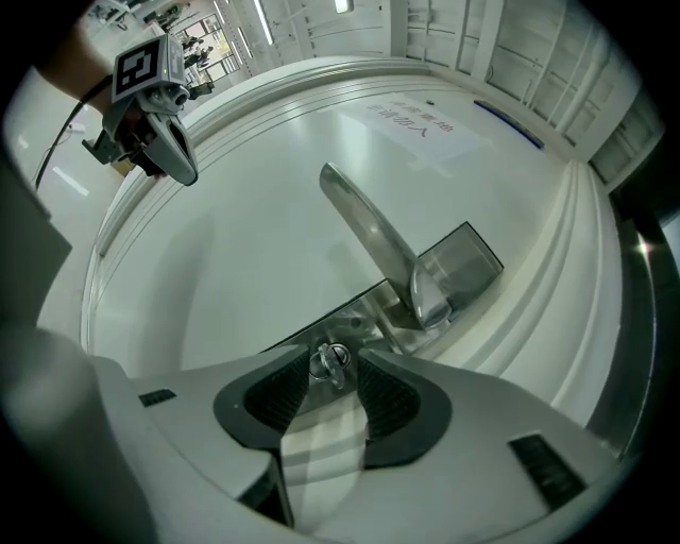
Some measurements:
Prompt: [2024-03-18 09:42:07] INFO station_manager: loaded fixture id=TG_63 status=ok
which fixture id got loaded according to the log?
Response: the loaded fixture id was TG_63.

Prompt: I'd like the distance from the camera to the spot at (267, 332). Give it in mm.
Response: Around 149 millimetres.

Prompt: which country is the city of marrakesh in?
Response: morocco

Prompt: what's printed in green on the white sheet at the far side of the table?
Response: the printing is reddish, not green

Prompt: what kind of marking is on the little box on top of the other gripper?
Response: a black and white square tag

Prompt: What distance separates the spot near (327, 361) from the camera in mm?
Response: Around 124 millimetres.

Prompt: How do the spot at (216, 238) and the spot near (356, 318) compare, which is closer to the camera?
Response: The spot near (356, 318).

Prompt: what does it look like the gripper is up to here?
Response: it seems to be handling a small shiny metal piece by some clear panels on a white surface.

